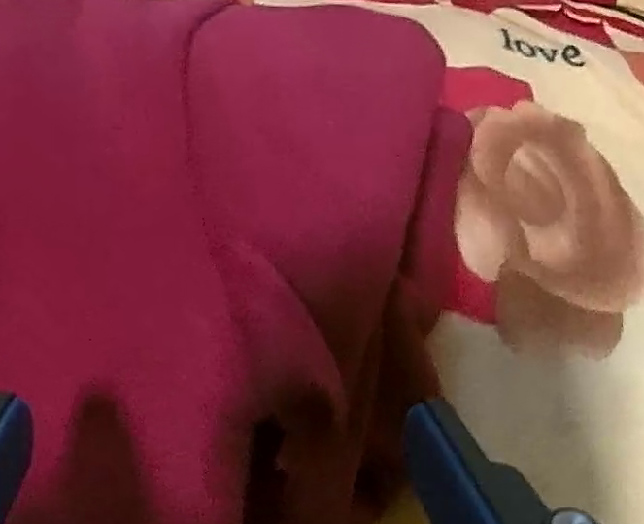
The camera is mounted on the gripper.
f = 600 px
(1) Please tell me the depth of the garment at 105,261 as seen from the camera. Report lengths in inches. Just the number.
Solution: 5.7
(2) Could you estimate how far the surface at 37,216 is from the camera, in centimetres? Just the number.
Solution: 15.5
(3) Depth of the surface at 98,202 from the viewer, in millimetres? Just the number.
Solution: 155
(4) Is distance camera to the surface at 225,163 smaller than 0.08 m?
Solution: No.
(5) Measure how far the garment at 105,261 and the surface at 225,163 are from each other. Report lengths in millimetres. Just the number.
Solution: 41
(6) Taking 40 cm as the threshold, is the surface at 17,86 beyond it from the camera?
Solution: No.
